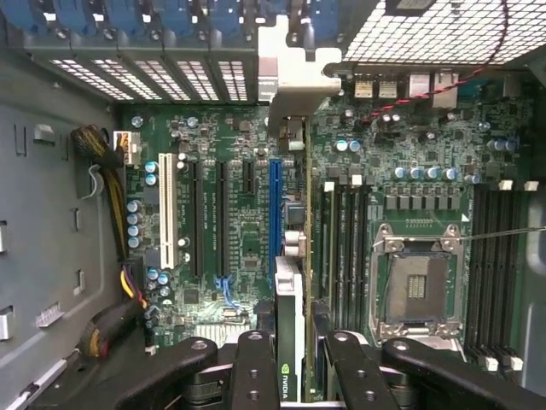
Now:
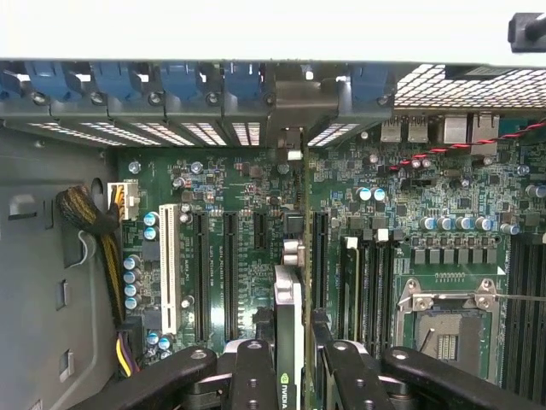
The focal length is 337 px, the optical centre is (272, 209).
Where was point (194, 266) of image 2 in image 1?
[190, 209]
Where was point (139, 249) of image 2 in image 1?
[141, 196]
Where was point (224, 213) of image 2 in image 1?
[216, 162]
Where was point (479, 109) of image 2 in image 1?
[440, 66]
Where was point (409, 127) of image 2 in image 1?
[380, 85]
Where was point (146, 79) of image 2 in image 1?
[148, 20]
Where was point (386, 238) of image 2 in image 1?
[359, 183]
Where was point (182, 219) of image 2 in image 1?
[179, 166]
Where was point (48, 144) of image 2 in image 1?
[64, 87]
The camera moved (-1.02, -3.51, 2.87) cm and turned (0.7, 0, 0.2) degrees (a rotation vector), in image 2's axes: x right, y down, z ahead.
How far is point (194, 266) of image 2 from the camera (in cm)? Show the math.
Same point in image 1: (190, 209)
Lens distortion: small
Without the rotation = (190, 209) rotated by (-0.7, 0, -0.2) degrees = (190, 213)
Parallax in y = 213 − 266 = -53 px
Pixels from centre = 213 − 209 = 4 px
Depth = (focal length × move down − pixels from centre × move ahead) ÷ parallax = (337 × (-3.51) − 4 × 2.87) ÷ (-53) = (-1182.87 − 11.48) ÷ (-53) = -1194.35 ÷ (-53) = 22.5 cm
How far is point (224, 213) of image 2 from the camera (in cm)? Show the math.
Same point in image 1: (216, 162)
Lens distortion: small
Without the rotation = (216, 162) rotated by (-0.7, 0, -0.2) degrees = (216, 166)
Parallax in y = 166 − 213 = -47 px
Pixels from centre = 166 − 209 = -43 px
Depth = (focal length × move down − pixels from centre × move ahead) ÷ parallax = (337 × (-3.51) − (-43) × 2.87) ÷ (-47) = (-1182.87 − (-123.41)) ÷ (-47) = -1059.46 ÷ (-47) = 22.5 cm
